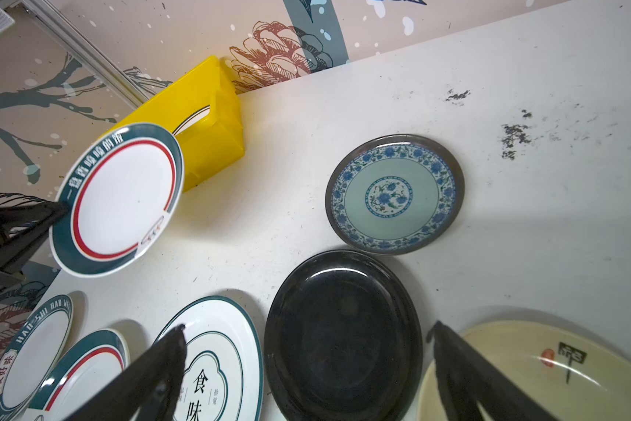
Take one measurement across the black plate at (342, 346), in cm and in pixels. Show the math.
Actual size ≈ 14.9 cm
Edge pixels: (264, 335), (421, 335)
Size in pixels = 421 - 264 = 157 px
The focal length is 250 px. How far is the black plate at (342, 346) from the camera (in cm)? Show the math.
Depth = focal length · actual size / size in pixels = 250 · 14.9 / 157 = 23.7 cm
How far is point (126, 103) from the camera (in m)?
0.730
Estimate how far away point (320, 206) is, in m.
0.334
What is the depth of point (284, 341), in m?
0.251
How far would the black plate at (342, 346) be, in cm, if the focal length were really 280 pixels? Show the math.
Depth = focal length · actual size / size in pixels = 280 · 14.9 / 157 = 26.6 cm
